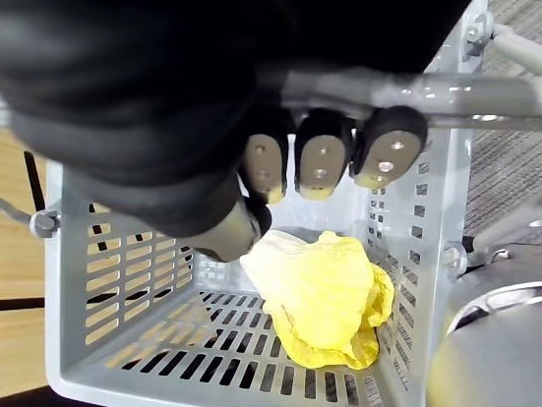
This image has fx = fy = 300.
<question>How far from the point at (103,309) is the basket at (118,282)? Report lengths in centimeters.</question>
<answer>Looks like 2.5 centimeters.</answer>
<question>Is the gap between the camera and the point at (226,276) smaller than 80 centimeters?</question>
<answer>yes</answer>
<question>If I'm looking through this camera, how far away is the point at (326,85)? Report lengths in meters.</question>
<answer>The camera is 0.072 meters from the point at (326,85).</answer>
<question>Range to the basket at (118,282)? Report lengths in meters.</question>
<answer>Estimated at 0.267 meters.</answer>
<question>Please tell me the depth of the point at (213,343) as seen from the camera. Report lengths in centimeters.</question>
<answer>I'd say 28.5 centimeters.</answer>
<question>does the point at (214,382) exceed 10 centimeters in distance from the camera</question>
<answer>yes</answer>
